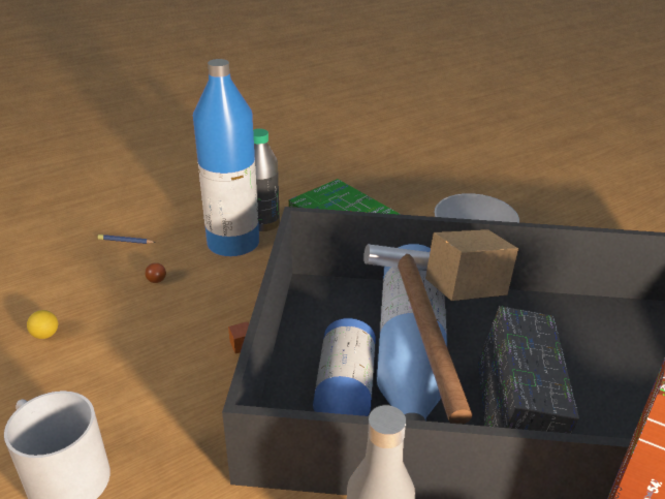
the bottle located at 226,164 distance from viewpoint	101.9 centimeters
camera range to point 335,294	103.4 centimeters
spatial distance the bottle located at 226,164 to point 391,261	29.5 centimeters
estimated depth of the ball located at 42,324	92.8 centimeters
the box located at 526,374 camera depth	75.7 centimeters
the mug located at 52,433 range from camera	77.2 centimeters
point 195,241 distance from lens	115.1 centimeters
viewer distance to point 463,488	72.6 centimeters
